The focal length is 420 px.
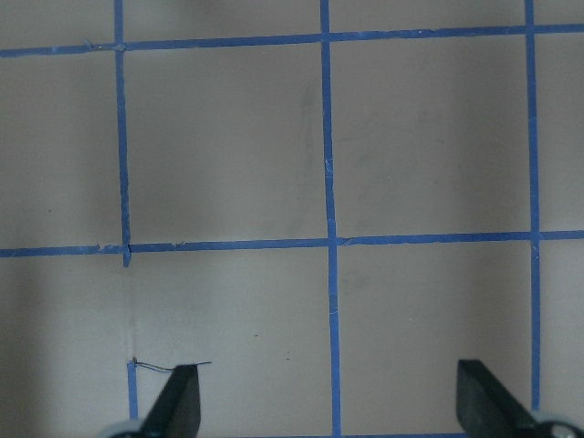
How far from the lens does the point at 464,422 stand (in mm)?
139

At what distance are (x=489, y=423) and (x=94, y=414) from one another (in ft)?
1.747

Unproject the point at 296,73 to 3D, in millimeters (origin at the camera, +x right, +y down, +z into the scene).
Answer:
(3, -171, 497)

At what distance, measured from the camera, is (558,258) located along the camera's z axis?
0.498 meters

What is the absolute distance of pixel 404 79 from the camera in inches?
19.46

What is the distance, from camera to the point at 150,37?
50.0cm

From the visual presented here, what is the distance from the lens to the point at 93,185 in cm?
50.8

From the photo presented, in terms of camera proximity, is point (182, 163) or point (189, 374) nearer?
point (189, 374)

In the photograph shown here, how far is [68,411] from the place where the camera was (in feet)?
1.708

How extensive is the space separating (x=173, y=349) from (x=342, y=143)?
12.60 inches

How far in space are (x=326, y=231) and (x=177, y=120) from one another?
0.720 feet

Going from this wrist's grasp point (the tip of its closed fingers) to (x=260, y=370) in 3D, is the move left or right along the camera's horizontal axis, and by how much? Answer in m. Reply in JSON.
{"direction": "left", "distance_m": 0.052}

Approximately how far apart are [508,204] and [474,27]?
0.210 metres

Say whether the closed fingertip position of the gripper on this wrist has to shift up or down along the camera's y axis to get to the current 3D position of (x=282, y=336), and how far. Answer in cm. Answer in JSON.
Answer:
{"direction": "down", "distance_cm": 8.3}

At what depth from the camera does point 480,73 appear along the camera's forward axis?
19.38 inches

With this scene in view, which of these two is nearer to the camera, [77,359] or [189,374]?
[189,374]

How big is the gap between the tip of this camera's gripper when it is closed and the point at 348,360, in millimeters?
371

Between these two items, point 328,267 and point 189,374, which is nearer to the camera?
point 189,374

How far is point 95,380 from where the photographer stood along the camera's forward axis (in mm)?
518

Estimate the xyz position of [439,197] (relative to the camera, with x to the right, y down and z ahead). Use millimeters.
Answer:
(171, -25, 499)

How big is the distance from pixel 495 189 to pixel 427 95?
0.136 metres

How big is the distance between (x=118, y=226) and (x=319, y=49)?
318mm

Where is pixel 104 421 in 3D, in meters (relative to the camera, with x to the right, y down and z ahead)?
(-0.233, 0.248, 0.520)

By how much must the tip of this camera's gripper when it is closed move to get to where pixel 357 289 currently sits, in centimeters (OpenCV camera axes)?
(6.4, 2.7, 34.5)

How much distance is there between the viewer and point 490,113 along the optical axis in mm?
494
